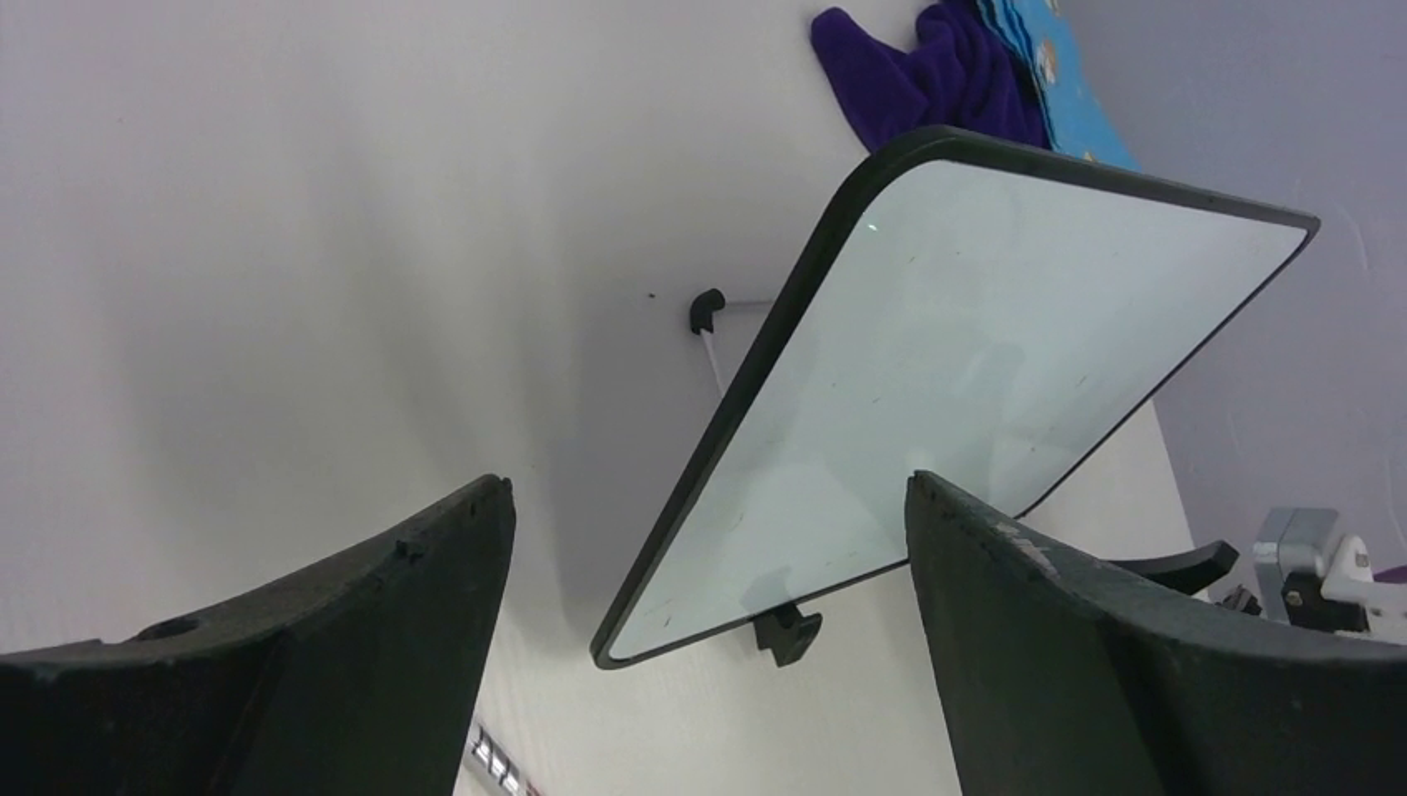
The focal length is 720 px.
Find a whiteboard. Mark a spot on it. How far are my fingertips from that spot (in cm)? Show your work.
Where the fingertips would meet: pixel (705, 490), depth ≈ 14.9 cm
Whiteboard: pixel (1017, 277), depth ≈ 19.6 cm
Ahead = object depth − fingertip depth = 19.6 − 14.9 = 4.7 cm
Right of the fingertips ≈ 8.5 cm
Down from the fingertips ≈ -5.2 cm
Straight-line distance = √(ahead² + right² + down²) = √(4.7² + 8.5² + (-5.2)²) = 11.0 cm
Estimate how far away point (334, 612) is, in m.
0.08
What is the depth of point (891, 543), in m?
0.32
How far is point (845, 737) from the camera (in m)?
0.35
